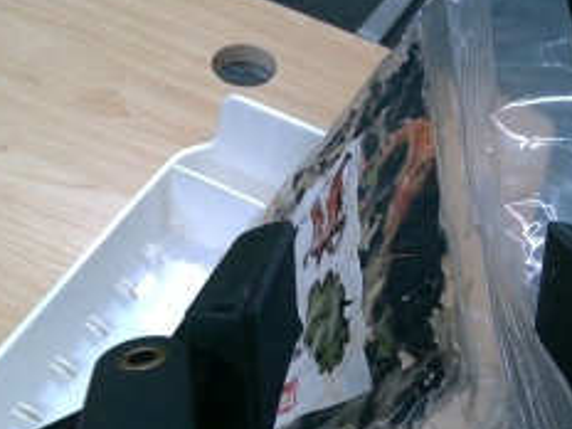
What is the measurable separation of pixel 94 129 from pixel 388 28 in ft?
3.96

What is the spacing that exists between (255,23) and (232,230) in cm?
22.3

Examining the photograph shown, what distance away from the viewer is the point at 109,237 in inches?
11.14

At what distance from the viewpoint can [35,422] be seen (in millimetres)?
273

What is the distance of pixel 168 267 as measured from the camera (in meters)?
0.33

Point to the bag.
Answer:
(430, 255)

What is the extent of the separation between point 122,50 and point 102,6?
5.4 centimetres

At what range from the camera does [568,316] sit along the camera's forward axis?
84 millimetres

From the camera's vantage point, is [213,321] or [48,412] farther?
[48,412]

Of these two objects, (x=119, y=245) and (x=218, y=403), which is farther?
(x=119, y=245)

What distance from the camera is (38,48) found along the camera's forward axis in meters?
0.43

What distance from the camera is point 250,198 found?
301 mm

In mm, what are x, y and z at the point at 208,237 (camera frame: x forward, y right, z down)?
(329, -44, 14)

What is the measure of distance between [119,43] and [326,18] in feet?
3.68

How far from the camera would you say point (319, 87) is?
42.9 cm

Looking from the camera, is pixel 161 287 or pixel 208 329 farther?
pixel 161 287

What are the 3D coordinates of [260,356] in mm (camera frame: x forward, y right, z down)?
(76, -3, 20)

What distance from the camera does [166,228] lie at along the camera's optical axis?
32.3cm
